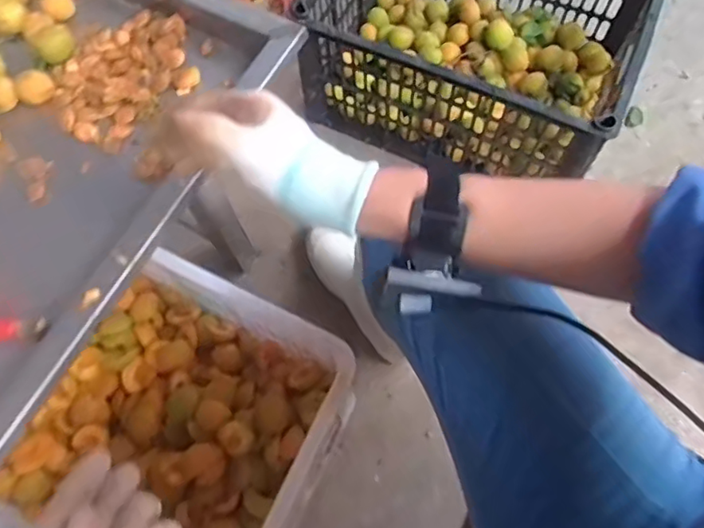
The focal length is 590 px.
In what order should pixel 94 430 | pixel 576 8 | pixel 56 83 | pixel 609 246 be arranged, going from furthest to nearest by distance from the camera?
pixel 576 8, pixel 94 430, pixel 56 83, pixel 609 246

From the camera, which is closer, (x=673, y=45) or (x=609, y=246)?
(x=609, y=246)

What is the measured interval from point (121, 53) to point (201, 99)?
11.56 inches

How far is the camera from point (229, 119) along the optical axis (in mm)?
371

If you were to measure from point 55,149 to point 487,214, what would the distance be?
0.456 metres

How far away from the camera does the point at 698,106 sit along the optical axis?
105.3cm

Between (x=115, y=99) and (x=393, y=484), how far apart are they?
2.100 feet

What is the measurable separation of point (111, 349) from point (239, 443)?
0.233m

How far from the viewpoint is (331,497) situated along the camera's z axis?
33.79 inches

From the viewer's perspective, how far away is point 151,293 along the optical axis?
86.1 centimetres

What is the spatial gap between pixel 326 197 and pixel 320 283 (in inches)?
23.95

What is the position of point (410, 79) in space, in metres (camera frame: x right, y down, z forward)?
(0.087, -0.277, 0.859)

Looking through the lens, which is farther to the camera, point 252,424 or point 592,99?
point 592,99

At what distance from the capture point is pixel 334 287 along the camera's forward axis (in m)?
0.969

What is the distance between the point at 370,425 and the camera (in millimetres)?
906

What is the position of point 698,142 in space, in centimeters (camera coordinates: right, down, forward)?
(62.0, -21.9, 104.6)

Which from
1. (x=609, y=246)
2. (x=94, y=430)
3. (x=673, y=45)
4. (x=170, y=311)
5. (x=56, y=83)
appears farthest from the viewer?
(x=673, y=45)

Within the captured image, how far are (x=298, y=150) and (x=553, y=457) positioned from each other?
0.964 feet

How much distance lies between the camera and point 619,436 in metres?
0.468

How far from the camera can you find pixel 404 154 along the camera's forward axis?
101.7 centimetres

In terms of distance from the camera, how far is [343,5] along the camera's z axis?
0.967m

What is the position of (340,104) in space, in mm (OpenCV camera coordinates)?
(-20, -275, 993)

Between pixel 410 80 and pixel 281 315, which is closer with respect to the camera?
pixel 281 315
